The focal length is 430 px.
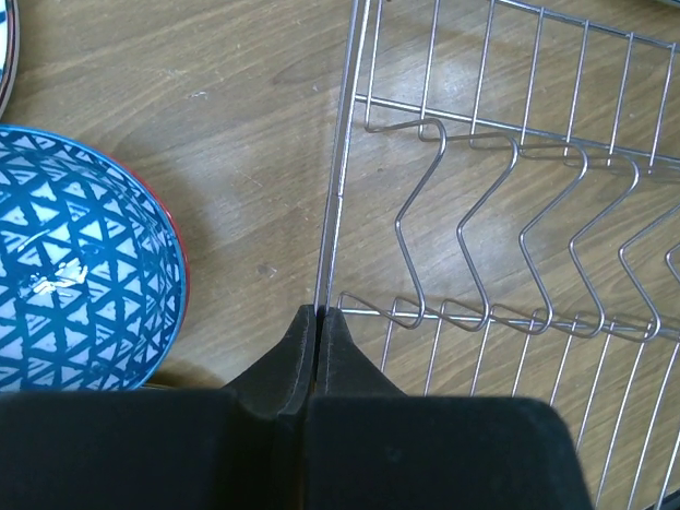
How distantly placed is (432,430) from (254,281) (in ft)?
0.731

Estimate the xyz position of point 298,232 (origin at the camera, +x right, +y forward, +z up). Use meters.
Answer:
(-0.024, 0.248, 0.013)

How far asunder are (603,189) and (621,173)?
0.017m

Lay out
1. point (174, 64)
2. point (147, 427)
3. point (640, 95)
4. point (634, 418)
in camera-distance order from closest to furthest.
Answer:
point (147, 427) < point (174, 64) < point (640, 95) < point (634, 418)

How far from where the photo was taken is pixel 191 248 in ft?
0.780

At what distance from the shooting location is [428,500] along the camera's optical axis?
0.029m

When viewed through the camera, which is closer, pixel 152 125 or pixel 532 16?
pixel 152 125

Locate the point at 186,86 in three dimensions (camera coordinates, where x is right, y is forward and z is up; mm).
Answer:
(-81, 226, 89)

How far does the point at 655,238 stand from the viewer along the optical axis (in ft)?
0.974

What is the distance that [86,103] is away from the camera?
0.218 metres

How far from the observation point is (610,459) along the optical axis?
0.316 meters

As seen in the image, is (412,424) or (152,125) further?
(152,125)

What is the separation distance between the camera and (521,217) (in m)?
0.275

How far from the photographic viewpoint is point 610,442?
1.031 feet

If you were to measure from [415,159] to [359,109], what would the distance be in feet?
0.144

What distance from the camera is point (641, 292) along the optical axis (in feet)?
0.979

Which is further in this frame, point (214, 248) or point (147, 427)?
point (214, 248)

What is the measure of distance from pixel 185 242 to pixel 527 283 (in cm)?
21.7

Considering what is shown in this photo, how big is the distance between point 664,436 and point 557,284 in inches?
6.42

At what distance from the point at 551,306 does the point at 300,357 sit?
0.791 ft

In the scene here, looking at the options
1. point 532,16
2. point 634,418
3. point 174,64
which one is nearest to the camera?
point 174,64

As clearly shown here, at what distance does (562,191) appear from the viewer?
27.5cm

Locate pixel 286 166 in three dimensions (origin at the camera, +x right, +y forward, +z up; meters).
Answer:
(-0.030, 0.242, 0.050)
